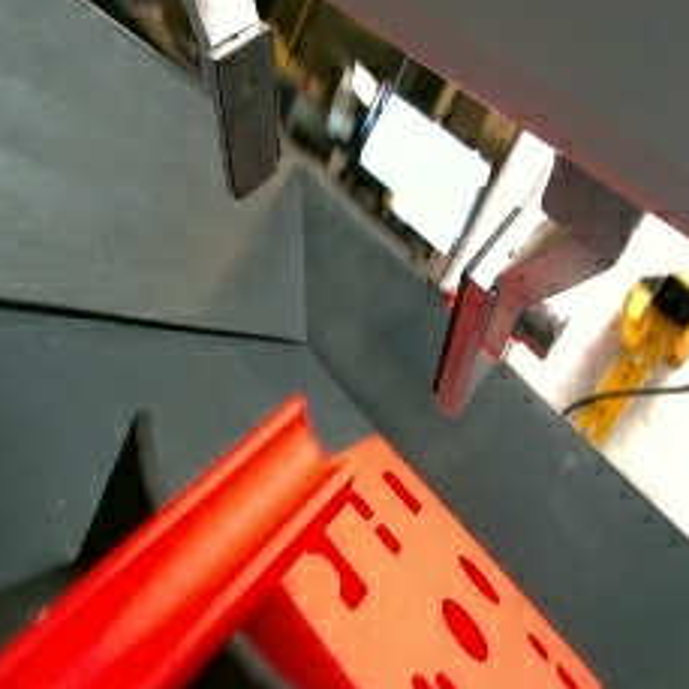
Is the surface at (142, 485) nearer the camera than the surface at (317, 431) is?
Yes.
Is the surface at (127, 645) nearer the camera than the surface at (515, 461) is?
Yes.
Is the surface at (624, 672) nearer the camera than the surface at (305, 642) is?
No.
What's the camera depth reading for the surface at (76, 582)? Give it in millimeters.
201 mm.
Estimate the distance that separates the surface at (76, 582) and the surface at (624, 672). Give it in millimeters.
511 mm.
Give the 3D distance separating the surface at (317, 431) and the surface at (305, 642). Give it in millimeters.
276 mm.
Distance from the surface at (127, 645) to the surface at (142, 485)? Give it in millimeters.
57 mm.
